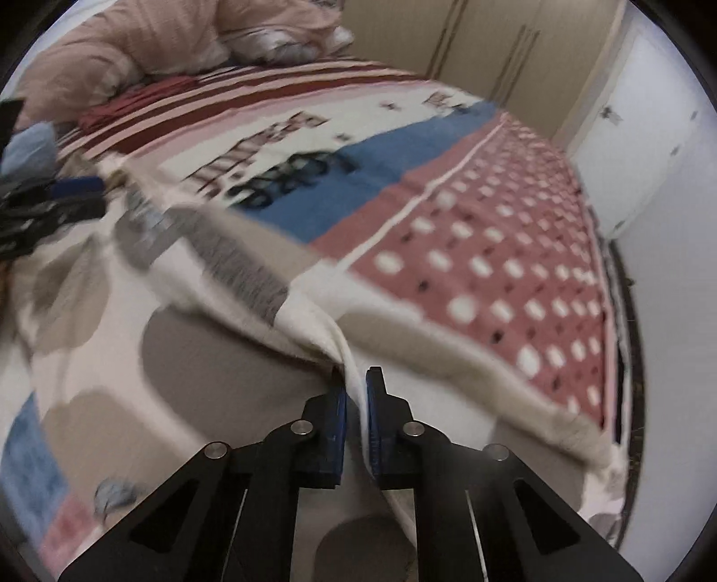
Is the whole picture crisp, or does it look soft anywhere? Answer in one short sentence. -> The picture looks soft and somewhat blurry, especially toward the background.
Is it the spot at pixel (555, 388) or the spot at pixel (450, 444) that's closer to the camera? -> spot at pixel (450, 444)
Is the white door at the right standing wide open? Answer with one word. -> No
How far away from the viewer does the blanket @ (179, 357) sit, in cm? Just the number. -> 11.5
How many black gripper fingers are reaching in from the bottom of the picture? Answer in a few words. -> Two gripper fingers.
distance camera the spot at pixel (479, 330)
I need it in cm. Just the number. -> 16.5
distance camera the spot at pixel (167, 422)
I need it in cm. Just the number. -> 9.4
